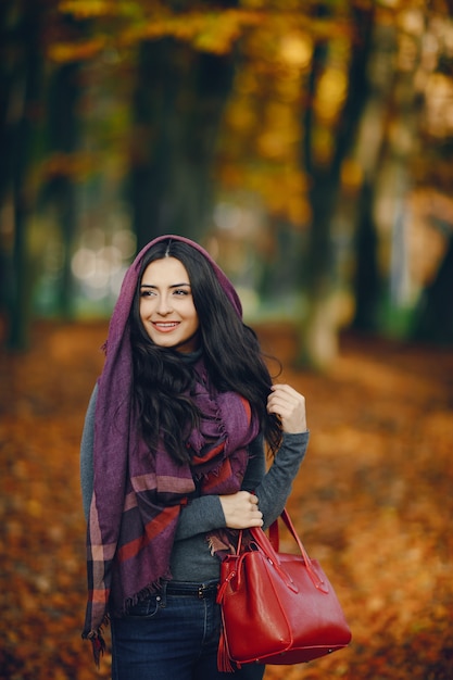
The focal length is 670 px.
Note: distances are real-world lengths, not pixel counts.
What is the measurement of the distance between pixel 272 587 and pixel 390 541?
383cm

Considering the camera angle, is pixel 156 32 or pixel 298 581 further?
pixel 156 32

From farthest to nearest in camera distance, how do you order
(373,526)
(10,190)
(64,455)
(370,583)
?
(10,190) → (64,455) → (373,526) → (370,583)

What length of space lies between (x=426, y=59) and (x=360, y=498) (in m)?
8.20

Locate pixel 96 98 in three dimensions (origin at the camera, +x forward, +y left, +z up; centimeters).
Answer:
(1481, 288, 535)

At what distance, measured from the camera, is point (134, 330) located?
7.57ft

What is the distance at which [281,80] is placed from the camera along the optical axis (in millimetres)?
12438

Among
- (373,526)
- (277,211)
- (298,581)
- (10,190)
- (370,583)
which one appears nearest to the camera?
(298,581)

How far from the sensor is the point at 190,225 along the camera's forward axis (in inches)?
350

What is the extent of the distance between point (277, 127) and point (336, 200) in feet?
17.7

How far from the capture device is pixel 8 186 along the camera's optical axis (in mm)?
13703

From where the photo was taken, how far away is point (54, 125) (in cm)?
1381

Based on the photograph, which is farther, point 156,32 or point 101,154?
point 101,154

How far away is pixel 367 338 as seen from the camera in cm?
1470

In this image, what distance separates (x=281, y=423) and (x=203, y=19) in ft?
18.6

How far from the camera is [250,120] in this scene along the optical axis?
15336 millimetres

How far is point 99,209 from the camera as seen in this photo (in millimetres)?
30859

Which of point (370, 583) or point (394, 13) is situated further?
point (394, 13)

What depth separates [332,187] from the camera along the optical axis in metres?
10.9

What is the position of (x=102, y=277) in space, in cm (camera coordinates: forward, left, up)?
(5925, 1096, 553)

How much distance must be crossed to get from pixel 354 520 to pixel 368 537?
0.39 m

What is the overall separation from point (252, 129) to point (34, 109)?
626 centimetres

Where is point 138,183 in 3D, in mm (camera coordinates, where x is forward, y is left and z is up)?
(10281, 1351, 2410)
